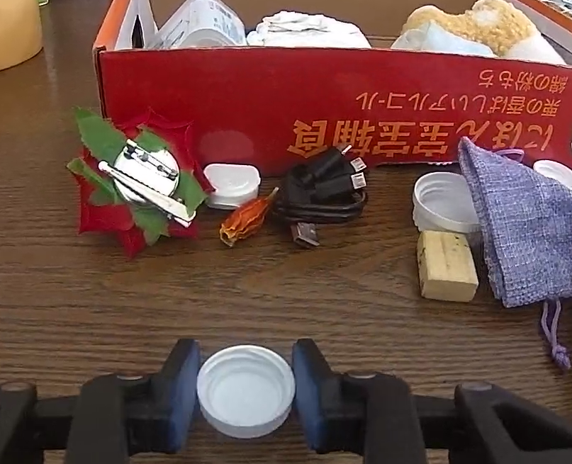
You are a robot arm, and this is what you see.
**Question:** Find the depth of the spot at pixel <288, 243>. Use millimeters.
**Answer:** 227 millimeters

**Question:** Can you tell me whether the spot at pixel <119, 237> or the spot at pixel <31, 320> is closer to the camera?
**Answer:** the spot at pixel <31, 320>

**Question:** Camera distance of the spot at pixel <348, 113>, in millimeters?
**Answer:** 244 millimeters

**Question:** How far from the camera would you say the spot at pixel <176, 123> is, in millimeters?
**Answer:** 221 millimeters

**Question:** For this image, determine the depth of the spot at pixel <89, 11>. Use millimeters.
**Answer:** 502 millimeters

